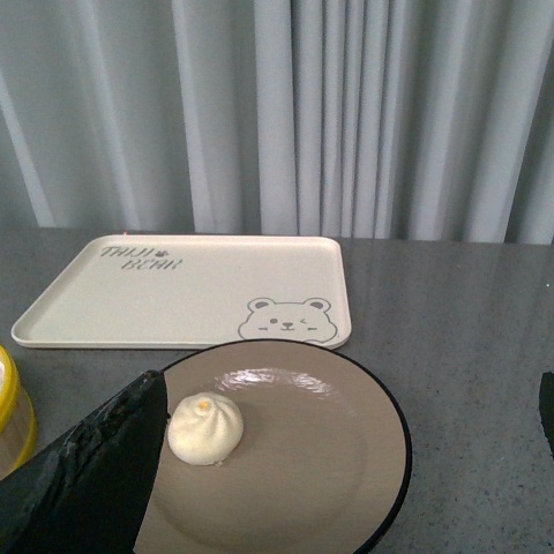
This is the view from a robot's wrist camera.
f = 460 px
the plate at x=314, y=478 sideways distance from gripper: 0.2 cm to the left
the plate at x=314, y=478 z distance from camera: 33.9 cm
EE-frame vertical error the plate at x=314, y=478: 22.5 cm down
